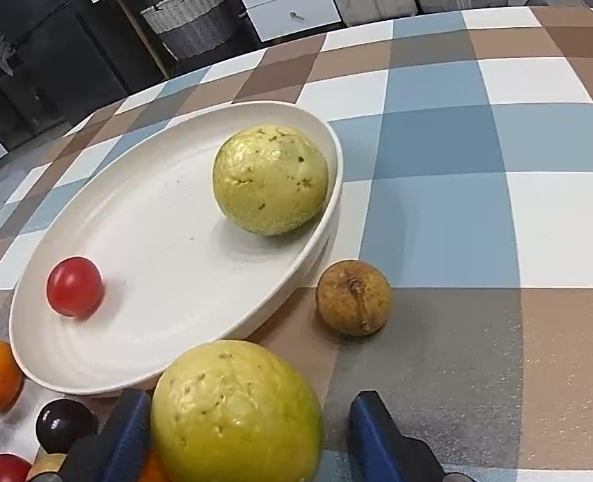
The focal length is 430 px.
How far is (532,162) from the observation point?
159 millimetres

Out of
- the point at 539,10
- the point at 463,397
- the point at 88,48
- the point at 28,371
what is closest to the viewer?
the point at 463,397

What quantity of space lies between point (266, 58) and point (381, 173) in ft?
0.72

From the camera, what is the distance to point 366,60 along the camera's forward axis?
0.28m

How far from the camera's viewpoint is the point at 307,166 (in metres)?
0.15

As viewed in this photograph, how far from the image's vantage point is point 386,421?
0.09 metres

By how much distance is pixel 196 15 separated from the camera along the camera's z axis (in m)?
1.83

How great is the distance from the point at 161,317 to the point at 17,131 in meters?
3.40

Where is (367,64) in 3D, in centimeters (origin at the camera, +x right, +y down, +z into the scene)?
(5.0, -12.2, 27.4)

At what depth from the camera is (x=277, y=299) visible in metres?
0.13

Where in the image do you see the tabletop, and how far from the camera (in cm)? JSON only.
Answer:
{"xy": [542, 247], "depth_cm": 13.1}

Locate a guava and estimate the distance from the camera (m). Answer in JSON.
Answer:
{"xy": [236, 438], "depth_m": 0.083}

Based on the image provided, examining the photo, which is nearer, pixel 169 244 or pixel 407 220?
pixel 407 220

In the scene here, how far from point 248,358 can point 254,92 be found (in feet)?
0.82

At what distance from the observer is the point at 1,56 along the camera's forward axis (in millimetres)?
2209

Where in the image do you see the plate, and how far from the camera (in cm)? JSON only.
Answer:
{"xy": [159, 331], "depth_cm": 16.2}

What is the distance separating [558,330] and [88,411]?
16.5cm

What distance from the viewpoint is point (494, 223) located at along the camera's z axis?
5.71 inches

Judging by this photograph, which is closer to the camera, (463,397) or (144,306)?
(463,397)

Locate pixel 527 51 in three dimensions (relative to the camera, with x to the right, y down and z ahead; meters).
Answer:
(0.149, -0.124, 0.225)
